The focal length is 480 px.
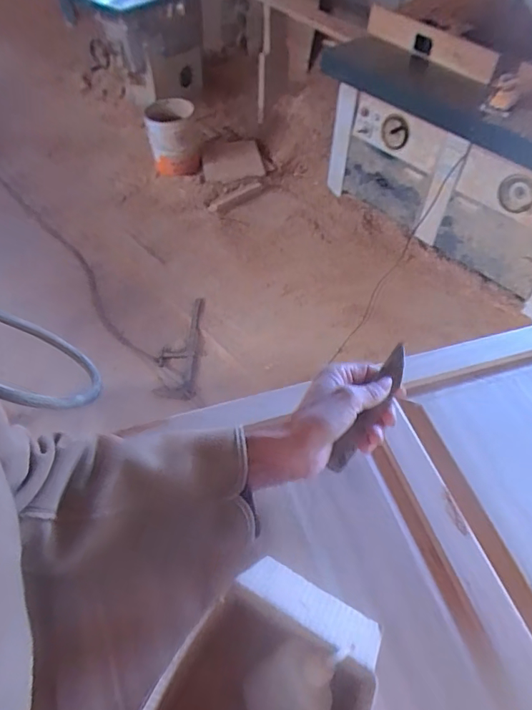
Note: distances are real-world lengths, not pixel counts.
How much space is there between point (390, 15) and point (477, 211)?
1059mm

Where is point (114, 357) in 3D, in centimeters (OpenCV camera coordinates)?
(-67.9, 1.1, 214.9)

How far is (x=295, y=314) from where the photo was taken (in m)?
2.322

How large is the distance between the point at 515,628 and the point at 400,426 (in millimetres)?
191

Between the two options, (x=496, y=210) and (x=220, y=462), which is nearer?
(x=220, y=462)

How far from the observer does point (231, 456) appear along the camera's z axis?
0.392 m

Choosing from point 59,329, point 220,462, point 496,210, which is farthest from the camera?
point 59,329

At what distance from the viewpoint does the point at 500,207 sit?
6.606 feet

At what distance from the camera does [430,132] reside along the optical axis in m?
1.994

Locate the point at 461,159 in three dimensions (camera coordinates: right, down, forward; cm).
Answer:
(80.4, -80.1, 197.7)

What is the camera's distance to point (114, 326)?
7.258 ft

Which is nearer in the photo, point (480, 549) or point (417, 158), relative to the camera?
point (480, 549)

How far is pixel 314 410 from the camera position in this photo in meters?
0.402

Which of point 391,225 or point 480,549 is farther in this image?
point 391,225

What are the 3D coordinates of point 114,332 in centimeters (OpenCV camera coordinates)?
(-68.8, -10.3, 218.8)

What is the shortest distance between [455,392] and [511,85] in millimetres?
1770

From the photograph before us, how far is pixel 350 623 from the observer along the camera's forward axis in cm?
32.1

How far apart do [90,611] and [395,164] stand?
229.0cm

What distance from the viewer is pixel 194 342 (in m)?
2.135

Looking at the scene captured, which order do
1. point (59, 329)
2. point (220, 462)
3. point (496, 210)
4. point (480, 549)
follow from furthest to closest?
point (59, 329) → point (496, 210) → point (480, 549) → point (220, 462)

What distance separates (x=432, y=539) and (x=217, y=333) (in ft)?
5.807

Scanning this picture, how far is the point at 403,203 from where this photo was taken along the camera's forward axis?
238.5 cm

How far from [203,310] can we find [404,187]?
1141mm
